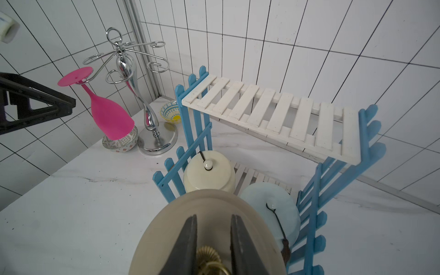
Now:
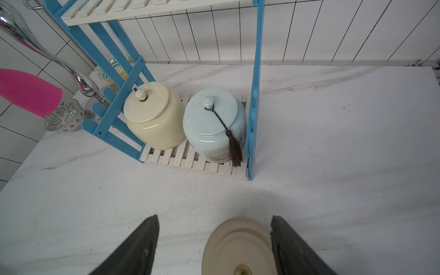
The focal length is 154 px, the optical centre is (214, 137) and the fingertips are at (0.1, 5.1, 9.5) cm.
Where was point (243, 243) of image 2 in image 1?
out of view
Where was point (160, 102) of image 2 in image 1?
[222, 177]
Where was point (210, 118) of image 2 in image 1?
[269, 218]
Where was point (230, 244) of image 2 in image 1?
out of view
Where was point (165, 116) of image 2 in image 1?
[222, 190]
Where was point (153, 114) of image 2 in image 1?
[214, 187]
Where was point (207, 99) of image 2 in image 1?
[272, 199]
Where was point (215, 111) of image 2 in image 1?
[276, 213]
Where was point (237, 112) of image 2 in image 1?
[296, 224]
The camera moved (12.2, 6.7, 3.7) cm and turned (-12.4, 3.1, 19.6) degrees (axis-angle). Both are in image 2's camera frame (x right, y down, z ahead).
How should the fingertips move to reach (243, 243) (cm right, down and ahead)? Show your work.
Match in image 1: out of view, so can't triangulate
Depth: about 19.9 cm
Right of the camera: about 3.8 cm
Down from the camera: about 12.8 cm
Offset = (right, down, depth) - fingertips = (3.8, 12.8, 19.9) - (0.1, 5.1, 9.5) = (3.7, 7.7, 10.4) cm
Between the fingers? no
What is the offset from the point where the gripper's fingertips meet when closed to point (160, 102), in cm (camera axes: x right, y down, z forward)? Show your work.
Match in image 1: (222, 177)
Lens distortion: small
Corrected for the turn = (222, 177) rotated by (12.4, -3.1, -19.6) degrees = (221, 140)
Disparity in x = 221 - 160 = 61 px
Pixels from centre = 221 - 214 = 7 px
Depth = (focal length * move right - pixels from centre * move ahead) / disparity = (154 * 12.2 - 7 * 3.7) / 61 = (1878.8 - 25.9) / 61 = 1852.9 / 61 = 30.4 cm
Right of the camera: about -10.6 cm
Down from the camera: about -6.5 cm
Offset = (right, down, depth) - fingertips = (-10.6, -6.5, 30.4) - (0.1, 5.1, 9.5) = (-10.7, -11.6, 20.9) cm
Between the fingers? no
